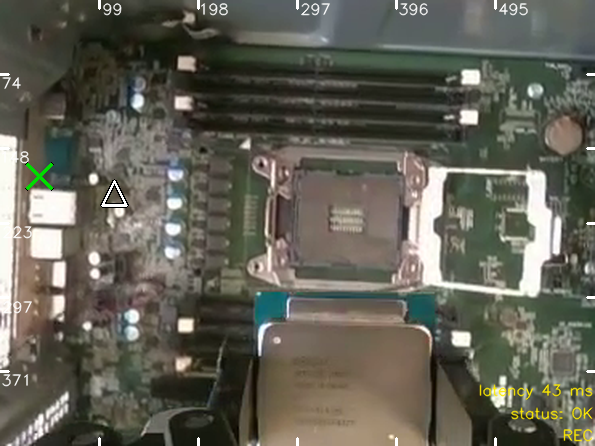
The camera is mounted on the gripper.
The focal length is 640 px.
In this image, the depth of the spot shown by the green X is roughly 12.6 in.
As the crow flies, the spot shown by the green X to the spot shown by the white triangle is 1.6 in.
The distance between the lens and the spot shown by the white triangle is 13.5 in.
